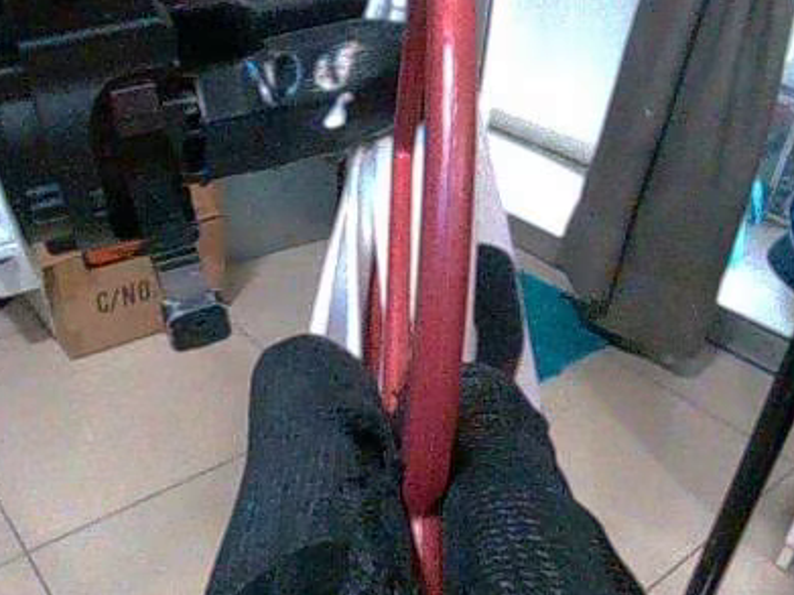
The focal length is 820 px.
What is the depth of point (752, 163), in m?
1.203
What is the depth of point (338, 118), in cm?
16.0
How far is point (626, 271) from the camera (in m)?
1.366
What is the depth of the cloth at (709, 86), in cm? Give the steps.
Actual span ≈ 21.7 cm
Endpoints: (624, 62), (772, 105)
Apparent span = √((772 - 624)² + (105 - 62)²) = 154 px
Distance = focal length × actual span / apparent span = 820 × 21.7 / 154 = 115.5 cm
